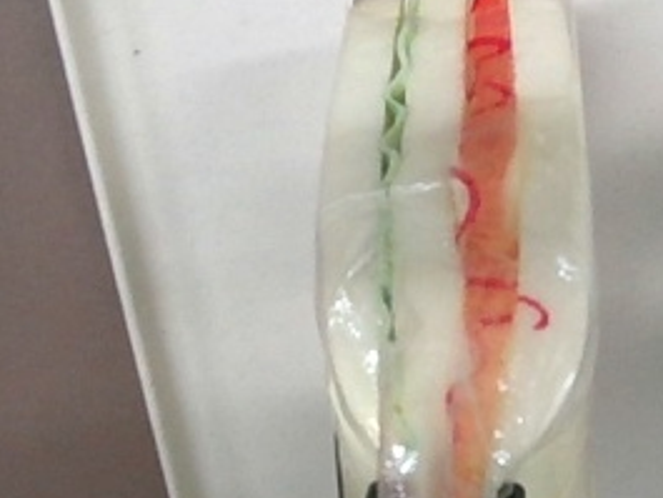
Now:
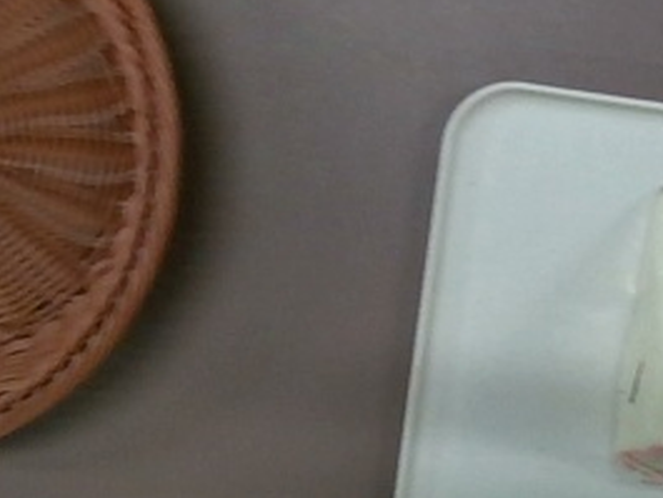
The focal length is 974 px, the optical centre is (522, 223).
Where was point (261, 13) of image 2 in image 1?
out of view
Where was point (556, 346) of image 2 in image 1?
hidden
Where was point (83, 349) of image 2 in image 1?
out of view
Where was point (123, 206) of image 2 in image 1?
out of view
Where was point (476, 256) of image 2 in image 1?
[185, 169]
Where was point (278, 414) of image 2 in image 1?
out of view
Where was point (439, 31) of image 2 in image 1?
out of view
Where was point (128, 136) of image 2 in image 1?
out of view
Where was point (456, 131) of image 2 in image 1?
out of view
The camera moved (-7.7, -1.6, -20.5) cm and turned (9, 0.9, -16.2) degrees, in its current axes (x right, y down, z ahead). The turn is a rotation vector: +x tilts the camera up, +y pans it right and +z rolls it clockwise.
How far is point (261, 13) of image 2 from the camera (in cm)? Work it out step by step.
Match in image 1: out of view, so can't triangulate
Depth by eye ≈ 48.0 cm
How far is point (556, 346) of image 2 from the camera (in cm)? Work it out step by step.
Match in image 1: hidden, so can't triangulate
Depth by eye ≈ 48.7 cm
